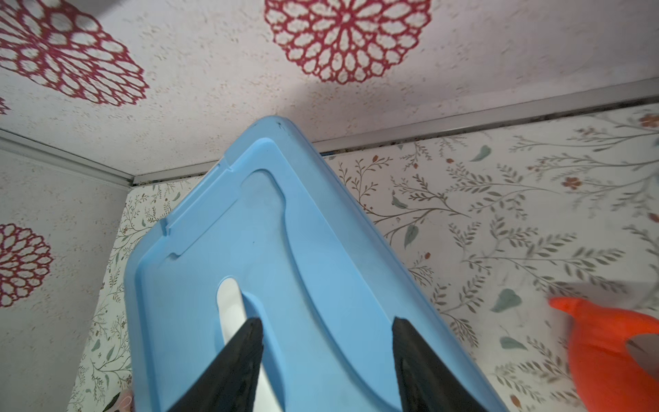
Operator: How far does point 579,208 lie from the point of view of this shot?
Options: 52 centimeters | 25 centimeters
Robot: 25 centimeters
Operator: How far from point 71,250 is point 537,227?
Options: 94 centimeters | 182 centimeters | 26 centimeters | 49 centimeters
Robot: 94 centimeters
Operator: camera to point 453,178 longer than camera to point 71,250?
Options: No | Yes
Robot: No
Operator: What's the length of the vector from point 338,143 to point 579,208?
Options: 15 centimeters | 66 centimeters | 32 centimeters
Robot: 32 centimeters
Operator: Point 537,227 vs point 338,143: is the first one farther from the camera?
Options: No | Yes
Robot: No
